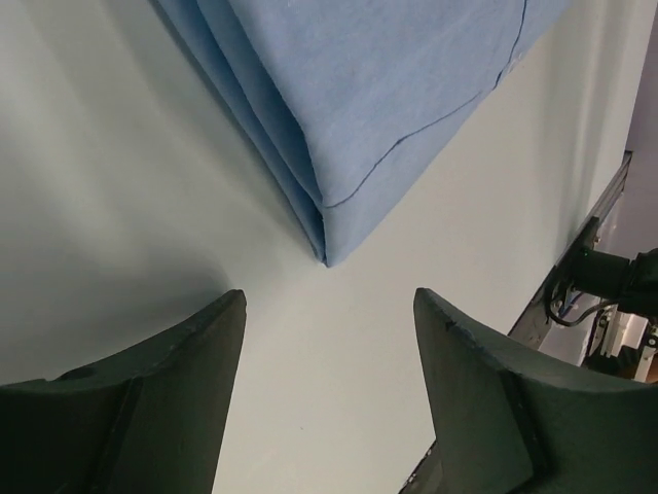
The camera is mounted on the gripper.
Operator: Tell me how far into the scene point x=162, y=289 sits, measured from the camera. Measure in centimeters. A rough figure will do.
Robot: 13
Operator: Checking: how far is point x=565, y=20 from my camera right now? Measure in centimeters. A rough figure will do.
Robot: 32
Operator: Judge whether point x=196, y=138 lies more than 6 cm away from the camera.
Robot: Yes
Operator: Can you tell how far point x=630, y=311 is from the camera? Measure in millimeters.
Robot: 514
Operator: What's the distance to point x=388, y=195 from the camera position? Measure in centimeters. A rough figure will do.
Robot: 19
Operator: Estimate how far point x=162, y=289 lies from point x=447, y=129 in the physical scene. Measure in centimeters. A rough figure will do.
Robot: 17
